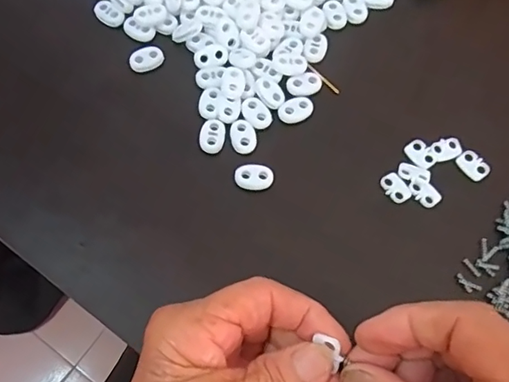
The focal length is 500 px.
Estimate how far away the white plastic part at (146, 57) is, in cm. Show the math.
Edges: (128, 59), (164, 59)
Actual size ≈ 2.4 cm
Size in pixels = 164 − 128 = 36 px
Distance from the camera = focal length × actual size ÷ size in pixels = 500 × 2.4 ÷ 36 = 33.3 cm
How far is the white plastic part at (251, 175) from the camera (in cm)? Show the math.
Edges: (233, 177), (274, 177)
Actual size ≈ 2.4 cm
Size in pixels = 274 − 233 = 41 px
Distance from the camera = focal length × actual size ÷ size in pixels = 500 × 2.4 ÷ 41 = 29.3 cm
